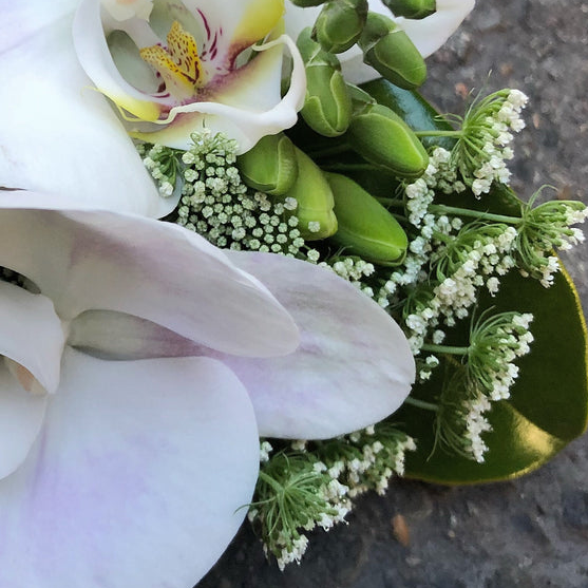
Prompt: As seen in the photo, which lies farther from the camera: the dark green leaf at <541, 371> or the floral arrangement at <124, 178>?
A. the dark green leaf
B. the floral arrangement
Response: A. the dark green leaf

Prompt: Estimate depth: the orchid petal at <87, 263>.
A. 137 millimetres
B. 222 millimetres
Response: B. 222 millimetres

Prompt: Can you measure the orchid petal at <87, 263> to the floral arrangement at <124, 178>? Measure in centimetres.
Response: 1.3 centimetres

